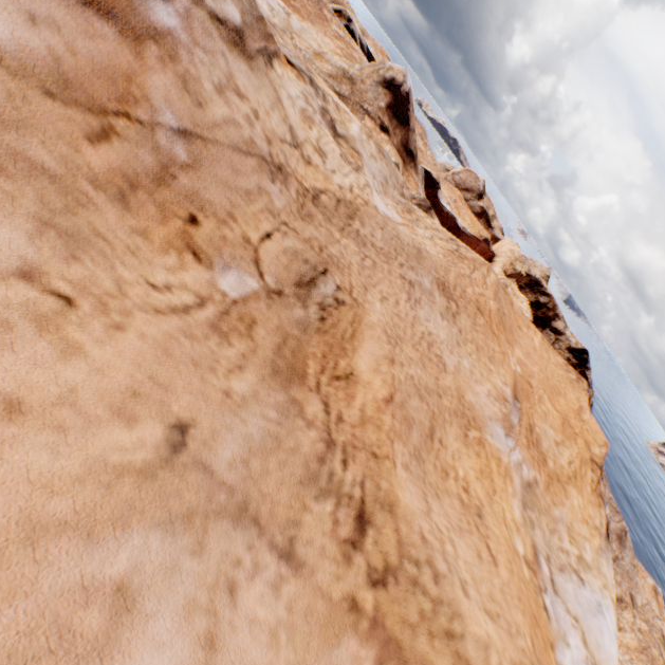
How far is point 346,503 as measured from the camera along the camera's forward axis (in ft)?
13.2

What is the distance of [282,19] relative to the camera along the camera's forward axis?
15.7 meters

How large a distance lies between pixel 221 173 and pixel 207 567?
4648mm

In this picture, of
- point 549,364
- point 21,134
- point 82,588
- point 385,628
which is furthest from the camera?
point 549,364

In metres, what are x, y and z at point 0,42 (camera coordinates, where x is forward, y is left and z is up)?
(2.75, 2.67, 2.33)

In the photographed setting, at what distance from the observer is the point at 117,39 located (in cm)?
372

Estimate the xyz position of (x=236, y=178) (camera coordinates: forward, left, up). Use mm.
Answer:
(5027, 1419, 2285)

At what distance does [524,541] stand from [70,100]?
897cm

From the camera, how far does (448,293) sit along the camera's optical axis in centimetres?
880

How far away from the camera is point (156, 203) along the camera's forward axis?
390cm

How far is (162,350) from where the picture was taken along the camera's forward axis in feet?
10.2

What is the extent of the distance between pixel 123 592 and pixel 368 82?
22.0 meters

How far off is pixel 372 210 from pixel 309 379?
506 cm

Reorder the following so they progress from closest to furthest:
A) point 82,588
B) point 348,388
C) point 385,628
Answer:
point 82,588 < point 385,628 < point 348,388

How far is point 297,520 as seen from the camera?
3.60m

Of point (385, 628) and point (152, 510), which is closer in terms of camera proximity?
point (152, 510)

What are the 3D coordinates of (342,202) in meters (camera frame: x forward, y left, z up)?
(7.43, -0.22, 2.85)

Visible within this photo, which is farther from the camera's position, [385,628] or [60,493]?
[385,628]

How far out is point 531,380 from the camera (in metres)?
9.27

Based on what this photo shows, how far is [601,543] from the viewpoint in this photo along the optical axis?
776 cm

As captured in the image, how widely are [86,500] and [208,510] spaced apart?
1008 millimetres

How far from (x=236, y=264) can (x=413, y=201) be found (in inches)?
493

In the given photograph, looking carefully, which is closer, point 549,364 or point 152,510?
point 152,510
